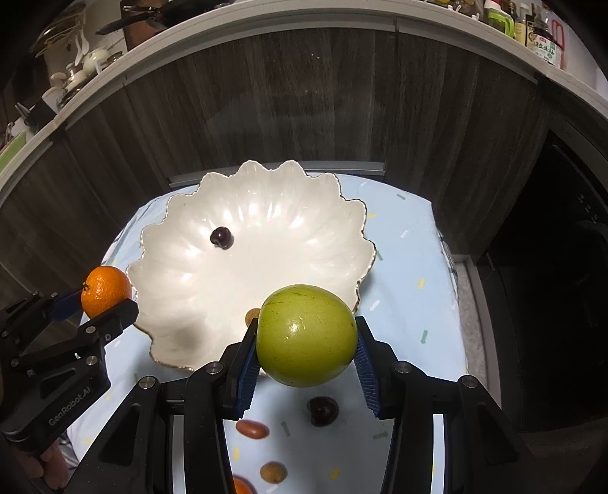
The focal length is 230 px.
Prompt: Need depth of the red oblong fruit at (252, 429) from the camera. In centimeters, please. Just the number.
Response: 17.4

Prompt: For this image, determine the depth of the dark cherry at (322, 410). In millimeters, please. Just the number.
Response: 175

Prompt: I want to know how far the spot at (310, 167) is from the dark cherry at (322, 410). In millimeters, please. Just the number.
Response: 482

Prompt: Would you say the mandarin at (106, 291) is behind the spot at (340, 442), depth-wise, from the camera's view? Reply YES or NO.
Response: NO.

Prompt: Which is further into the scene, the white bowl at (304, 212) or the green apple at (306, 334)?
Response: white bowl

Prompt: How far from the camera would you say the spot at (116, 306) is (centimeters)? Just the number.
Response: 11.7

